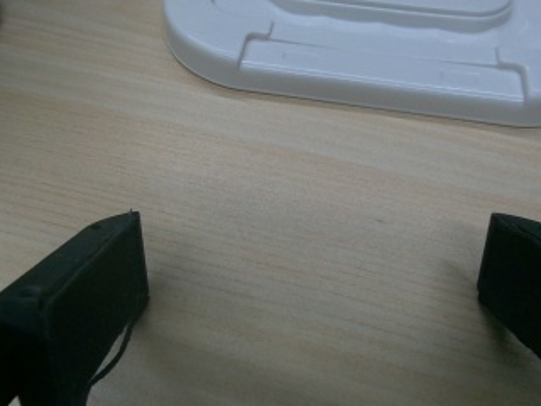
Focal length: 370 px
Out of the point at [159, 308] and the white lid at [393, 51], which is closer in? the point at [159, 308]
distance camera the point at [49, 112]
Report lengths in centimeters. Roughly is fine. about 13 centimeters
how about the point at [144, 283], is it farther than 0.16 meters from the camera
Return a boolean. false
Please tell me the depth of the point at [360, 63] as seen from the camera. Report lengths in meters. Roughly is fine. about 0.13 meters
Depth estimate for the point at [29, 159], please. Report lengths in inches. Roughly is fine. about 5 inches
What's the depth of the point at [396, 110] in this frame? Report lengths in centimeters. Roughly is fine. about 13 centimeters
